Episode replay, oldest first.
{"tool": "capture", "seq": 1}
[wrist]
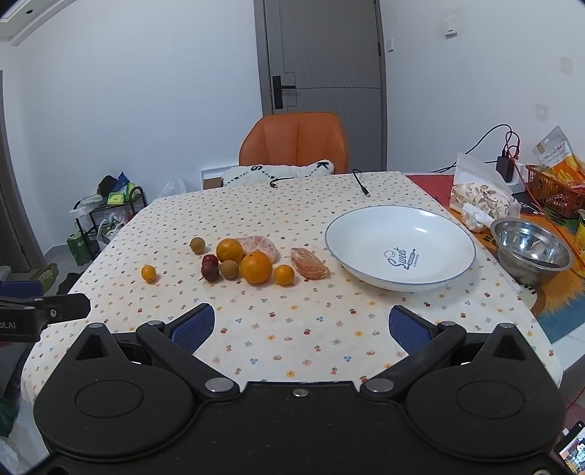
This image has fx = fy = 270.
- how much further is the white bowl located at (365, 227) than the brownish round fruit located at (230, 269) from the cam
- 7 centimeters
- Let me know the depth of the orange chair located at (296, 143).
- 115 centimeters
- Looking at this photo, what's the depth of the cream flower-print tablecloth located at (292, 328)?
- 28 centimeters
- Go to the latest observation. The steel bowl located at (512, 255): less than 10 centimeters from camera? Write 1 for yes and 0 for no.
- 0
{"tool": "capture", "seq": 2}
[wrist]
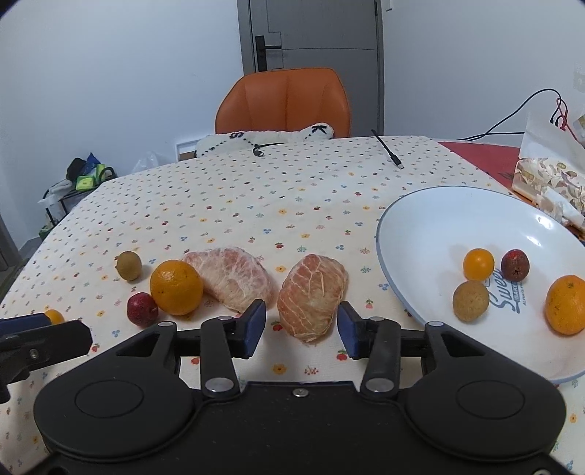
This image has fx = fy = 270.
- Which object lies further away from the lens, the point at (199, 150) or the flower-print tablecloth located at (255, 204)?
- the point at (199, 150)
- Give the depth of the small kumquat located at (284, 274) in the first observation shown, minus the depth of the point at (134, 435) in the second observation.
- 30 centimeters
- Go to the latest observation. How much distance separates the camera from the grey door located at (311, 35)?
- 132 centimeters
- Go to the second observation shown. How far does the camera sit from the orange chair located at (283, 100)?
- 88 centimeters
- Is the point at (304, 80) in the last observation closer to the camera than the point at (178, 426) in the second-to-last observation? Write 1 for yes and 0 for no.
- 0
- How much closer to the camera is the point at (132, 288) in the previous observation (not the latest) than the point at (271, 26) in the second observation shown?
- 89 centimeters
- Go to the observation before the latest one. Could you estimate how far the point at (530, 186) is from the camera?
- 58 centimeters
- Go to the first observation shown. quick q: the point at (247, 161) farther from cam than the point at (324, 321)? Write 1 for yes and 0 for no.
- 1
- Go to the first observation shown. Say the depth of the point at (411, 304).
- 29 centimeters
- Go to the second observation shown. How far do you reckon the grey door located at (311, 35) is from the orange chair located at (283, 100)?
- 87 centimeters
